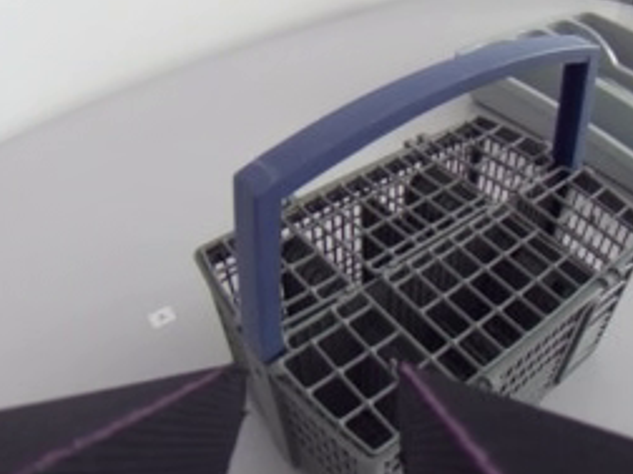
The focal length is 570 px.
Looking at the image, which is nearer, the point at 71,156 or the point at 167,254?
the point at 167,254

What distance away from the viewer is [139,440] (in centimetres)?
7.2

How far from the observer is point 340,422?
0.695 feet

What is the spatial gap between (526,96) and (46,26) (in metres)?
0.545

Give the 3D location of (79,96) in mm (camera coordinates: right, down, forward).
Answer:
(-305, -177, 669)

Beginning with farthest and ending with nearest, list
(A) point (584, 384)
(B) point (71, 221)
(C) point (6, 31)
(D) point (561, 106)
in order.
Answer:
(C) point (6, 31) → (B) point (71, 221) → (A) point (584, 384) → (D) point (561, 106)

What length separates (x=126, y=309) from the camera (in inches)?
16.64

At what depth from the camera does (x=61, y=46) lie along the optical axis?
617 millimetres

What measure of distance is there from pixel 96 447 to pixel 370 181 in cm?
27.5

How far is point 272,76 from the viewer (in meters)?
0.680

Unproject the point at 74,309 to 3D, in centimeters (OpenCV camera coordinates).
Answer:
(-19.4, 5.8, 42.3)

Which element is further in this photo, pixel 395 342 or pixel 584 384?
pixel 584 384

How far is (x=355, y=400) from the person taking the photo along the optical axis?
226mm

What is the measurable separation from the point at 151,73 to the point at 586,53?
0.591 m

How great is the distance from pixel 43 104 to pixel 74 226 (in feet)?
0.800

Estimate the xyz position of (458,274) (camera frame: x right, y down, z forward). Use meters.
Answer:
(0.067, 0.018, 0.263)

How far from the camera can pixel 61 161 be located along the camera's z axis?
578 millimetres

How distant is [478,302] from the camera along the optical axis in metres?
0.258

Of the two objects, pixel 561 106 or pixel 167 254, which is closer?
pixel 561 106

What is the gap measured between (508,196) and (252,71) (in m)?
0.473

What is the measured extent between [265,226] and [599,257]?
0.182 m

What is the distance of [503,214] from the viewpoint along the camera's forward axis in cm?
28.9

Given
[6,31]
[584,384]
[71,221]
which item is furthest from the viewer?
[6,31]
